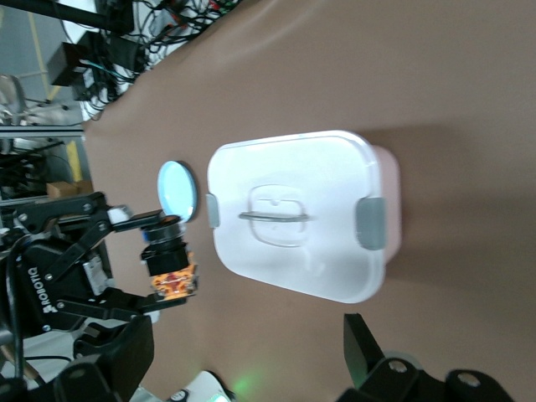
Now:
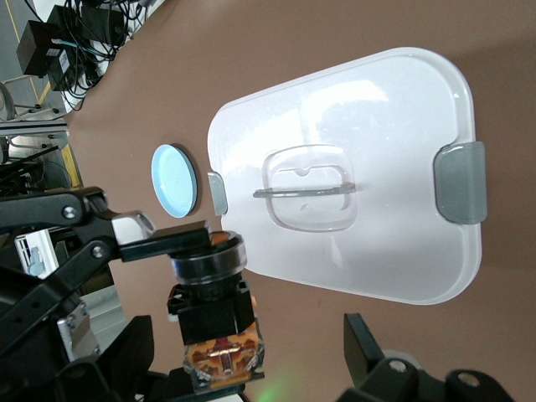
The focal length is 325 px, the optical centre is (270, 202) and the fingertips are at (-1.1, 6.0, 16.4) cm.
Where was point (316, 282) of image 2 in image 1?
[281, 283]
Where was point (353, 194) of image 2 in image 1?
[307, 222]
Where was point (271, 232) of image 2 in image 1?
[252, 244]
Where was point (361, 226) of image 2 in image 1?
[310, 245]
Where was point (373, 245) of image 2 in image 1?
[318, 259]
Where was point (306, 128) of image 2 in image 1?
[278, 172]
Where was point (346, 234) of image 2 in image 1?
[301, 249]
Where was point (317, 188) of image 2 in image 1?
[283, 216]
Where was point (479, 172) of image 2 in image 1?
[382, 217]
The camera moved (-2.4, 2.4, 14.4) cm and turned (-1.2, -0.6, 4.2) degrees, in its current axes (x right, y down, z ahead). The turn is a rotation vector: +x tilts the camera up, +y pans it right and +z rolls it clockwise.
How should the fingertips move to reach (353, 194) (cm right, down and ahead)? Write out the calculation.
Same point in image 1: (307, 222)
Lens distortion: small
Without the rotation = (307, 222) rotated by (1.2, 0.6, -4.2) degrees = (312, 212)
Parallax in x = 312 - 353 = -41 px
Pixels from centre = 312 - 270 = 42 px
Depth = (focal length × move right - pixels from centre × move ahead) / parallax = (325 × (-2.4) - 42 × 14.4) / (-41) = (-780 - 604.8) / (-41) = -1384.8 / (-41) = 33.8 cm
Right of the camera = (x - centre x) × depth / focal length = (353 - 270) × 33.8 / 325 = 8.6 cm
Down from the camera = (y - centre y) × depth / focal length = (194 - 202) × 33.8 / 325 = -0.8 cm
Offset = (right, down, depth) - fingertips = (8.6, -0.8, 33.8) - (-1.1, 6.0, 16.4) = (9.7, -6.8, 17.4) cm
Is that point where the fingertips would close? no
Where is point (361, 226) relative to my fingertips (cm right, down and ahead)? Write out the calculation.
Same point in image 1: (310, 245)
Lens distortion: small
Without the rotation = (310, 245) rotated by (1.2, 0.6, -4.2) degrees = (316, 235)
Parallax in x = 316 - 361 = -45 px
Pixels from centre = 316 - 270 = 46 px
Depth = (focal length × move right - pixels from centre × move ahead) / parallax = (325 × (-2.4) - 46 × 14.4) / (-45) = (-780 - 662.4) / (-45) = -1442.4 / (-45) = 32.1 cm
Right of the camera = (x - centre x) × depth / focal length = (361 - 270) × 32.1 / 325 = 9.0 cm
Down from the camera = (y - centre y) × depth / focal length = (226 - 202) × 32.1 / 325 = 2.4 cm
Offset = (right, down, depth) - fingertips = (9.0, 2.4, 32.1) - (-1.1, 6.0, 16.4) = (10.1, -3.6, 15.7) cm
Is that point where the fingertips would close? no
